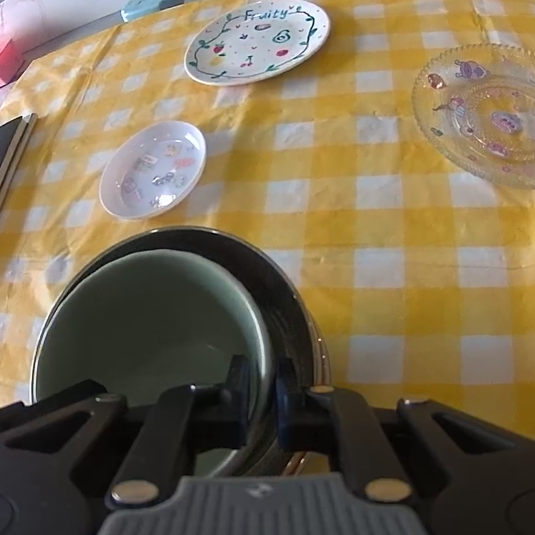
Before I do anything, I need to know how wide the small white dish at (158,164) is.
0.098 m
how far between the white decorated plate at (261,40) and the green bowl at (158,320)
0.324 m
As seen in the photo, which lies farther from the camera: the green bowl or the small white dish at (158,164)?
The small white dish
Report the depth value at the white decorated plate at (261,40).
0.381 m
